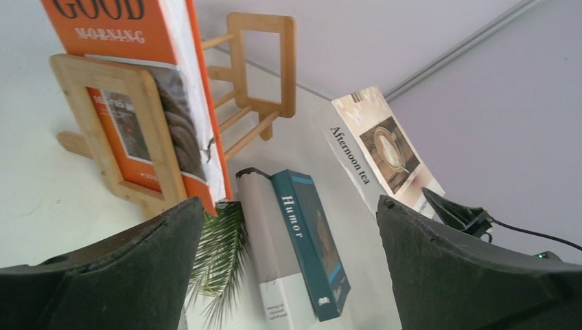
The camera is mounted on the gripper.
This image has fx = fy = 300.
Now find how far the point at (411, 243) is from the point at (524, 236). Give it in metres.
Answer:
0.832 metres
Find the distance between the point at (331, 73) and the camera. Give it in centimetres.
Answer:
93.4 centimetres
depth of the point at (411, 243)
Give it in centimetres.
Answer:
10.6 centimetres
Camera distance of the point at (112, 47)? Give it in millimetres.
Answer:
296 millimetres
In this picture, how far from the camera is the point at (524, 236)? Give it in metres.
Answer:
0.727 metres
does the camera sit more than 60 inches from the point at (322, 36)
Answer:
no
